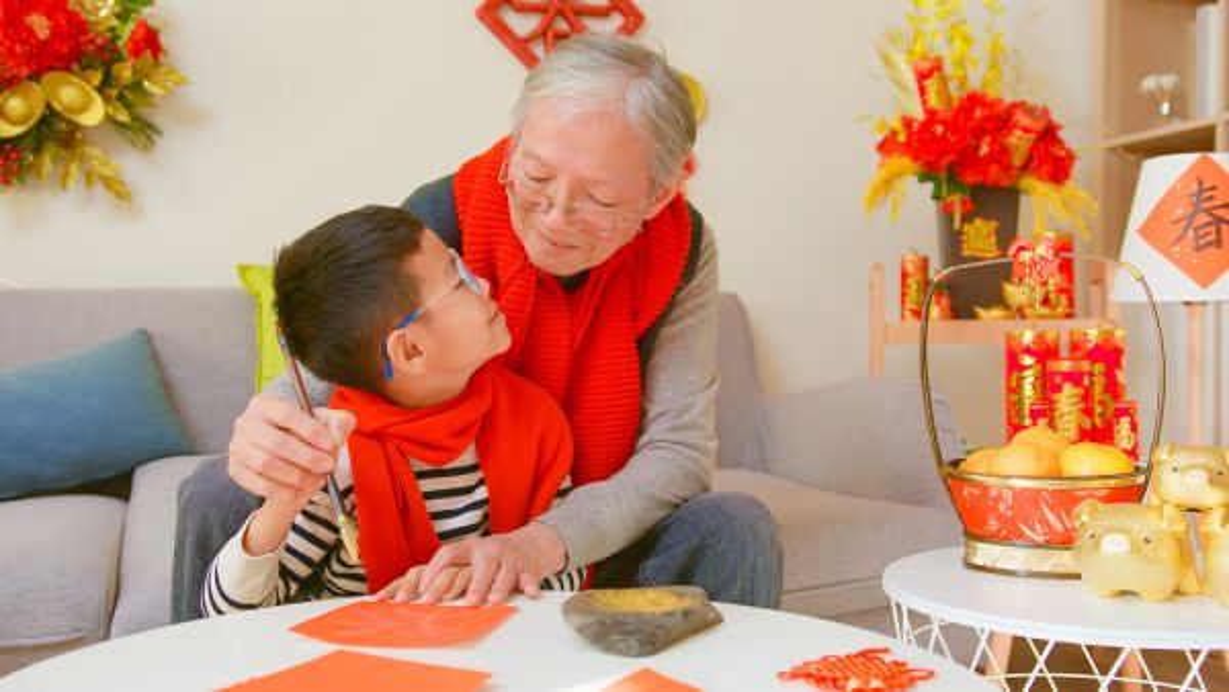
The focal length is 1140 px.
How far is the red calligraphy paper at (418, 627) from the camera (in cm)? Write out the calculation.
Edge pixels: (303, 621), (497, 628)
Real size ≈ 15.8 cm
Size in the image = √((497 − 303)² + (628 − 621)²) = 194 px
Depth = focal length × real size ÷ size in the image = 1140 × 15.8 ÷ 194 = 92.8 cm
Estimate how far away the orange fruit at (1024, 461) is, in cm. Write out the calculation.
Edge pixels: (990, 461), (1059, 463)
Real size ≈ 7.4 cm
Size in the image = √((1059 − 990)² + (463 − 461)²) = 69 px
Depth = focal length × real size ÷ size in the image = 1140 × 7.4 ÷ 69 = 122.3 cm
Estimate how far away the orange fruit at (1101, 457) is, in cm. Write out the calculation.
Edge pixels: (1058, 460), (1133, 460)
Real size ≈ 8.0 cm
Size in the image = 1133 − 1058 = 75 px
Depth = focal length × real size ÷ size in the image = 1140 × 8.0 ÷ 75 = 121.6 cm
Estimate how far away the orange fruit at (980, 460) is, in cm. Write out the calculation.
Edge pixels: (960, 469), (997, 449)
Real size ≈ 4.8 cm
Size in the image = √((997 − 960)² + (469 − 449)²) = 42 px
Depth = focal length × real size ÷ size in the image = 1140 × 4.8 ÷ 42 = 130.3 cm
